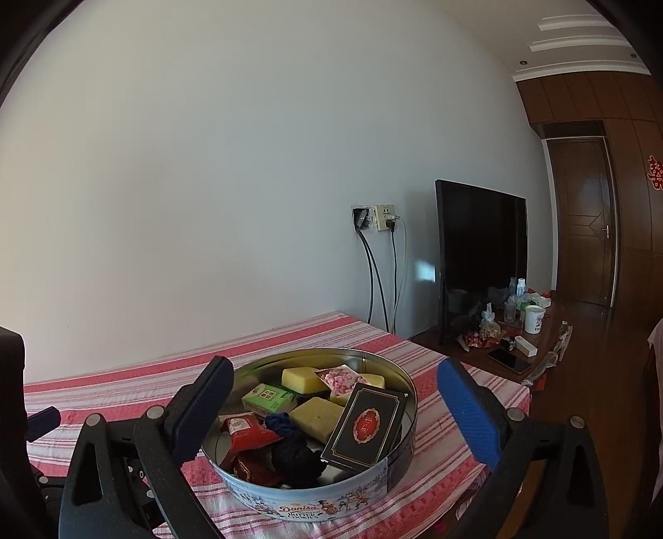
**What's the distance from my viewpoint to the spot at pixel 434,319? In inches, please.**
41 inches

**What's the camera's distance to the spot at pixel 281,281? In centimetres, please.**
68 centimetres

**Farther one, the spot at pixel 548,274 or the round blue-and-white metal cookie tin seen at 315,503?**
the spot at pixel 548,274

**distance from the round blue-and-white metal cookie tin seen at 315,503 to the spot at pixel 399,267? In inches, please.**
32 inches

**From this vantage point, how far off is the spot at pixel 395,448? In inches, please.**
7 inches

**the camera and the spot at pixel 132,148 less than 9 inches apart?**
no

